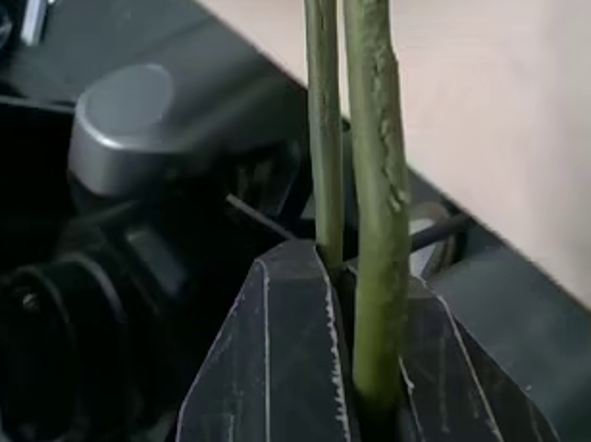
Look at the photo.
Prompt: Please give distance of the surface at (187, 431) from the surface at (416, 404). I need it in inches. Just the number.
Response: 0.8

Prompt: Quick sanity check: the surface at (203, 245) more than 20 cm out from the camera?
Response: yep

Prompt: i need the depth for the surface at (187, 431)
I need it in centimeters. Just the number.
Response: 6.4

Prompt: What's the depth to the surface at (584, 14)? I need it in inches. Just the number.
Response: 5.0

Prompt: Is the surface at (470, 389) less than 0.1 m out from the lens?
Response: yep

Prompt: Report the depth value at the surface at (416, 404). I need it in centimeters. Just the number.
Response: 6.4

